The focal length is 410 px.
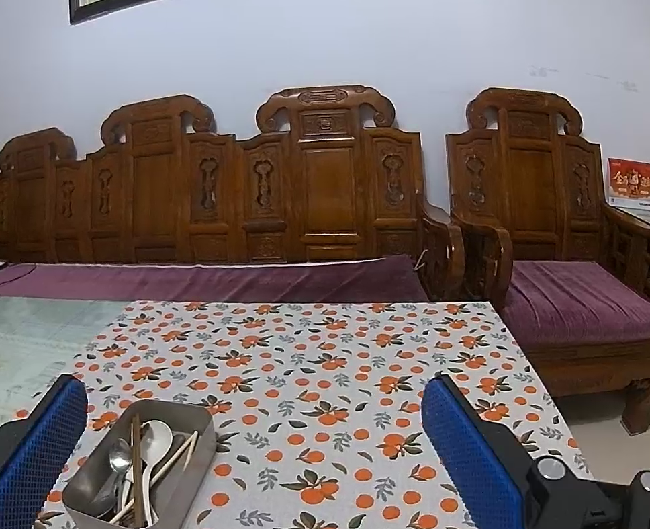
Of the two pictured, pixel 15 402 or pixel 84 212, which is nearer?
pixel 15 402

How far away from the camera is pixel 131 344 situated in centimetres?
74.6

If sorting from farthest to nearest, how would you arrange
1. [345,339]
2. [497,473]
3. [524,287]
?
1. [524,287]
2. [345,339]
3. [497,473]

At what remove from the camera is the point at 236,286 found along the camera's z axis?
1.313 meters

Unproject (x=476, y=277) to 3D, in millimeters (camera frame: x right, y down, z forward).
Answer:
(443, 36, 1148)

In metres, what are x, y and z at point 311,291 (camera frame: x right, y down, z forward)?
(-0.042, 0.082, 1.268)

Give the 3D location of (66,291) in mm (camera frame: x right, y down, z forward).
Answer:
(-936, 100, 1294)

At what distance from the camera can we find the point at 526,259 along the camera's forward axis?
58.63 inches

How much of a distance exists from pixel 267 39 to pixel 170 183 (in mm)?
700

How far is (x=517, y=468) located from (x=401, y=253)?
1.458 metres

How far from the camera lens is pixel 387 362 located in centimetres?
69.0

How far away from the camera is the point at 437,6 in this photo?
1.355 meters

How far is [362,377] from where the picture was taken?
65.3cm

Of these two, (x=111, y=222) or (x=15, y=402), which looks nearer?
(x=15, y=402)

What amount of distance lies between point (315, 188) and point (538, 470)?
1.495 metres

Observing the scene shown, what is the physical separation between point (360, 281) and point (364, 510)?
3.117 ft

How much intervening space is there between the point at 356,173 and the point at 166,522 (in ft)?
4.423

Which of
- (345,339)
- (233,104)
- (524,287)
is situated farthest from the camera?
(233,104)

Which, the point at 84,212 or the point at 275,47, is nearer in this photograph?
the point at 275,47

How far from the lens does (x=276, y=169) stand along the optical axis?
5.037ft

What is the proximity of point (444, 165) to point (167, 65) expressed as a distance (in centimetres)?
119.1

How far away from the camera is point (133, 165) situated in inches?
61.85

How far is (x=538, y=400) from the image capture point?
56.0 cm
